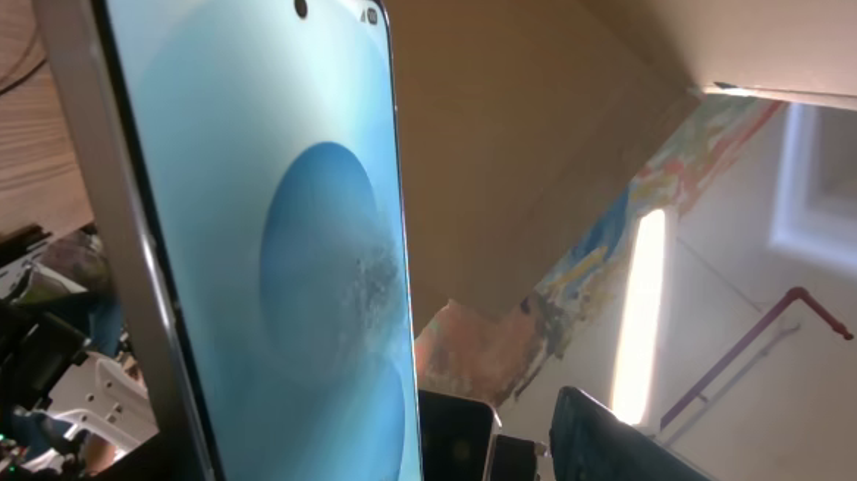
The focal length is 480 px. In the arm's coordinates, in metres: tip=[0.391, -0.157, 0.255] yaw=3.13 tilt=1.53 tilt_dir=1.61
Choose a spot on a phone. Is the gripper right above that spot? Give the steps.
Phone: pixel (223, 71)
Where the gripper would land: (333, 372)
Gap right in the image ≈ 0.039 m, ignoring height (the point only appears left of the landing spot because of the viewpoint)
Gap up in the image ≈ 0.007 m
Image right, in the arm's axes = (cos(yaw), sin(yaw)) = (cos(3.13), sin(3.13)) = (-1.000, 0.012)
Image up, in the arm's axes = (-sin(yaw), cos(yaw)) = (-0.012, -1.000)
Move = gap right × image right + gap up × image up = 0.039 × (-1.000, 0.012) + 0.007 × (-0.012, -1.000) = (-0.039, -0.007) m
New position = tip + move = (0.391, -0.157) + (-0.039, -0.007) = (0.352, -0.164) m
Distance to move = √((-0.039)² + (-0.007)²) = 0.040 m
Lined up (within 0.02 m)? 0.040 ≥ 0.02, so no
